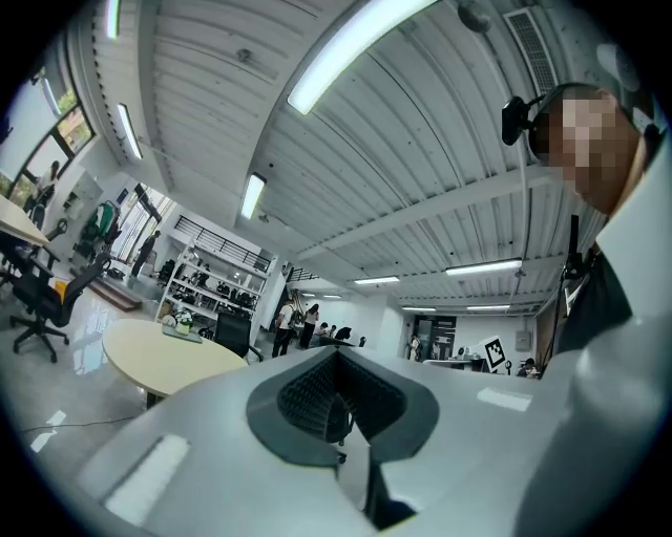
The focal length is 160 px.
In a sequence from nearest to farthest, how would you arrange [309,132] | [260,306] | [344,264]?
[309,132]
[260,306]
[344,264]

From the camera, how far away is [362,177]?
1.727 m

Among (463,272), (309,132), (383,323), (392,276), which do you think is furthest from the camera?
(383,323)

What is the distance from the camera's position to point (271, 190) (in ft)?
7.673

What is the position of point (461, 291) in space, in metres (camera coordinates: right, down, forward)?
(3.546, 0.656, 3.759)

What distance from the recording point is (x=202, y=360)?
765 millimetres

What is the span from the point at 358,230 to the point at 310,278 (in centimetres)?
378.2

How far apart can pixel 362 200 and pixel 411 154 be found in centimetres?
89.2

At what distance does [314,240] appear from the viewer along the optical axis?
3.586m

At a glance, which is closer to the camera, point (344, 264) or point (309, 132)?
point (309, 132)

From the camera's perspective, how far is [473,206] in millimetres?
1514

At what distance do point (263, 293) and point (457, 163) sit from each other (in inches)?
170.54

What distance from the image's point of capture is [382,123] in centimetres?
109.4

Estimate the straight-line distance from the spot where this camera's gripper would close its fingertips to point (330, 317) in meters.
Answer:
6.117

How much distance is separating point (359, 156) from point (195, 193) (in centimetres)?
375.7

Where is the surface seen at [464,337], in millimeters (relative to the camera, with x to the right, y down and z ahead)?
(4662, 2515, 4525)

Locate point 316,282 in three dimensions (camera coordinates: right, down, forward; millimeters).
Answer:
(-699, 550, 5806)

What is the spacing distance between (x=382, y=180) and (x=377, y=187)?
117mm

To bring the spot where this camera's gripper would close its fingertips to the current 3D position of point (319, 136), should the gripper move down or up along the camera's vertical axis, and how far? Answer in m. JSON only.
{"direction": "up", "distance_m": 1.413}

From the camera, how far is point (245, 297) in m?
5.825

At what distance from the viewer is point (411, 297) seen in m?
5.416

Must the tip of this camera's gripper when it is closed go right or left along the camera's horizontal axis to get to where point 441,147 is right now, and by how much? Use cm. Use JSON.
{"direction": "right", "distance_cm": 98.2}

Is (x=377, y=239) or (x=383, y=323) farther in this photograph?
(x=383, y=323)

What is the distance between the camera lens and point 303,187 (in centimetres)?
211.3

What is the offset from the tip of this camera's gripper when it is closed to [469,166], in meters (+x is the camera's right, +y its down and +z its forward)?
(1.328, -1.068, 1.021)

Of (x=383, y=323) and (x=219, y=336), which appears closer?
(x=219, y=336)

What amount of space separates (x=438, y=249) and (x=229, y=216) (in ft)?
15.296
